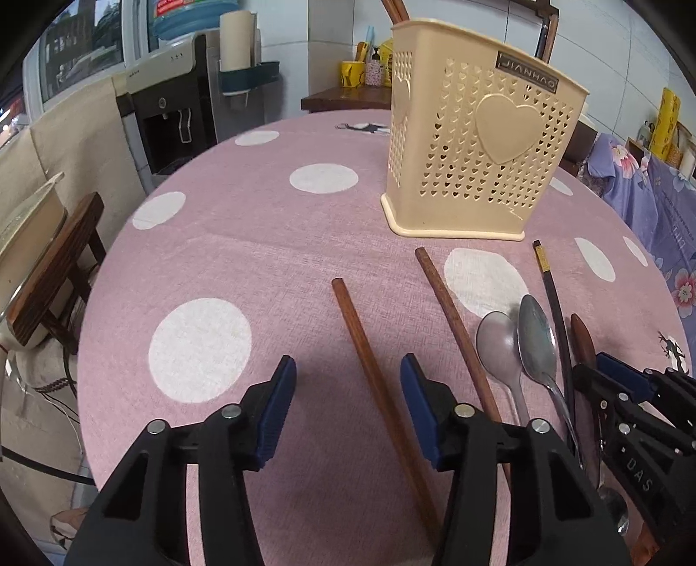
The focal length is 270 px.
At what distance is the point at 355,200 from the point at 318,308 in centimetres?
11.7

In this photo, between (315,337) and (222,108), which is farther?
(222,108)

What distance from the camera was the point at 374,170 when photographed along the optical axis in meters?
0.266

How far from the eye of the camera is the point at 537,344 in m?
0.122

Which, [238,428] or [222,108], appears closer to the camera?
[238,428]

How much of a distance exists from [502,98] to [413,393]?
0.550ft

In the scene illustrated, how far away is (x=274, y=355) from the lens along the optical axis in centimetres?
13.3

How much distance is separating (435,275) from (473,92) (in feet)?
0.391

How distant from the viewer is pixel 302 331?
14.3cm

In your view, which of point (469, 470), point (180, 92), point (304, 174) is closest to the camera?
point (469, 470)

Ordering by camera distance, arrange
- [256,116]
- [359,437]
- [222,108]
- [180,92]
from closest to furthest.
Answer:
[359,437], [180,92], [222,108], [256,116]

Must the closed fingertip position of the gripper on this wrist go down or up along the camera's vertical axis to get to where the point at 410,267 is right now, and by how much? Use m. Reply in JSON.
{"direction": "up", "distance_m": 0.051}

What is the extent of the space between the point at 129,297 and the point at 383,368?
0.187 m

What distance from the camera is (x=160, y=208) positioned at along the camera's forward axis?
0.736 feet

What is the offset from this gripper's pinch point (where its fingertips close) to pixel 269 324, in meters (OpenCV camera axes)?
(-0.044, -0.017, 0.014)

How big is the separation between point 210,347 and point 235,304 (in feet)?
0.103

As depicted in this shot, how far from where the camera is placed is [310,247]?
0.185 m

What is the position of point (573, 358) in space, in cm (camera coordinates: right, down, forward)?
(15.3, 4.5, 13.0)

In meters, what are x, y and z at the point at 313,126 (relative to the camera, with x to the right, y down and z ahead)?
(-0.057, -0.274, 0.378)

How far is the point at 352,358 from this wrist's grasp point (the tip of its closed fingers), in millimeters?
4

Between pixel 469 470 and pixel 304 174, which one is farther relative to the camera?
pixel 304 174

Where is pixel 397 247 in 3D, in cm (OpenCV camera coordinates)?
(3.5, -3.1, 18.7)

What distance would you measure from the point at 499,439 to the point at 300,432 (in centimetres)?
8.5

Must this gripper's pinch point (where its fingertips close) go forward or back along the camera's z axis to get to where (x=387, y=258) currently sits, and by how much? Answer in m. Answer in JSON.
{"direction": "forward", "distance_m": 0.049}

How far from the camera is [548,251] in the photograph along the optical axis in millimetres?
197

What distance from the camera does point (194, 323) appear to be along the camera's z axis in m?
0.142

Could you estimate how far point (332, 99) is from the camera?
57.1cm
